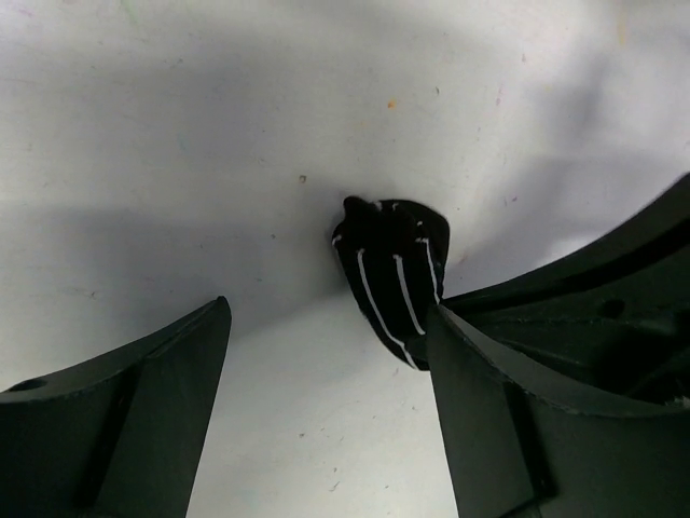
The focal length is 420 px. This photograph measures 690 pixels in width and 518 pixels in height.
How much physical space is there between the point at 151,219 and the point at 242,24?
0.063 meters

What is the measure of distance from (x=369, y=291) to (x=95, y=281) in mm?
93

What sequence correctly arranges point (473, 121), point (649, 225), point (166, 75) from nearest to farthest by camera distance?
point (166, 75) → point (649, 225) → point (473, 121)

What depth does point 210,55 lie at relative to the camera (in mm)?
118

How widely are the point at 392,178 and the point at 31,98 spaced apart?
0.386 ft

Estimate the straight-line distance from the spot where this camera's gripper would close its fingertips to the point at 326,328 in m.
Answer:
0.037

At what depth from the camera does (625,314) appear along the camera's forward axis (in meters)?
0.137

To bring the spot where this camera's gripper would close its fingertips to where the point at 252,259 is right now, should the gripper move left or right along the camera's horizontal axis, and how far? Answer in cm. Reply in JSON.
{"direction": "left", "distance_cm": 2.7}

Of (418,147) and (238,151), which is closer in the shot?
(238,151)

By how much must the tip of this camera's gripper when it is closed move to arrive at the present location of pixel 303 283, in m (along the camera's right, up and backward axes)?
(-0.010, 0.009, -0.018)

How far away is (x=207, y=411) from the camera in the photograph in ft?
0.416

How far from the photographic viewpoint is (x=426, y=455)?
0.919 ft

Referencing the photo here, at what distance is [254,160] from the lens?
0.137 meters

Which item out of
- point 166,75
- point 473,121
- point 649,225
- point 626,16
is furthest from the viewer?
point 626,16

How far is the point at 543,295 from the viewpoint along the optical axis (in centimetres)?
16.3

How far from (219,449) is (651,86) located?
300 millimetres

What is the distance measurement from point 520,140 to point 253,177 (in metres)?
0.133

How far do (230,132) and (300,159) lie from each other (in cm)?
2.6

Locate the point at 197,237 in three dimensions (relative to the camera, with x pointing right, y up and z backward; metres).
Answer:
(-0.047, 0.008, -0.137)

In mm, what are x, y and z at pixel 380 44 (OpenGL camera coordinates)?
(12, 74, -143)

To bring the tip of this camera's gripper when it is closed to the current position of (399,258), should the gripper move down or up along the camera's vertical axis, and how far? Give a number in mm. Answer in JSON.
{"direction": "up", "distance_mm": 19}

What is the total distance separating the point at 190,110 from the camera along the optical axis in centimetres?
12.1

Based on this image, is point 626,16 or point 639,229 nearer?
point 639,229

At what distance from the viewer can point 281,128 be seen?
0.450 ft

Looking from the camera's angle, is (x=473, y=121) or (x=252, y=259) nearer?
(x=252, y=259)

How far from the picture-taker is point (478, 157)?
0.190 m

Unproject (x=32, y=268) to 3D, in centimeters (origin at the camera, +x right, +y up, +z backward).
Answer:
(-8.6, -0.2, -11.6)
